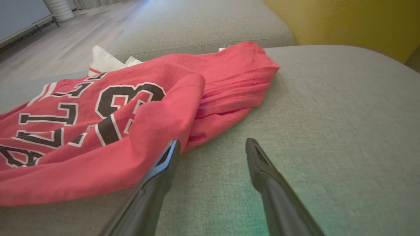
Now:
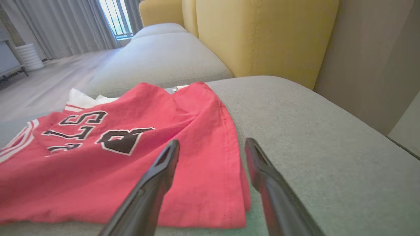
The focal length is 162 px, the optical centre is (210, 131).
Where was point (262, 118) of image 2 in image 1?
[385, 125]
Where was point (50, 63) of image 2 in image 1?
[80, 14]
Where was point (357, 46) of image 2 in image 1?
out of view
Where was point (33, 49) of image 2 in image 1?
out of view
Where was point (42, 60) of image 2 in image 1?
[72, 10]
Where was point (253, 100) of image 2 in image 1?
[359, 88]
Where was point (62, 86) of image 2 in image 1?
[92, 40]
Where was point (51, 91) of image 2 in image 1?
[81, 45]
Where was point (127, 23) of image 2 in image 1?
out of view
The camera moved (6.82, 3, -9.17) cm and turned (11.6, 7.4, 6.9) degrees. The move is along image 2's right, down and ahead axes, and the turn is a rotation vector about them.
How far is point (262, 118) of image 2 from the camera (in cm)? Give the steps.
Match in image 1: (385, 125)
Lens distortion: too large to triangulate
Depth ≈ 26.7 cm
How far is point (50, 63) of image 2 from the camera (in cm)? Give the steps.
Match in image 1: (80, 14)
Lens distortion: too large to triangulate
Depth ≈ 261.2 cm
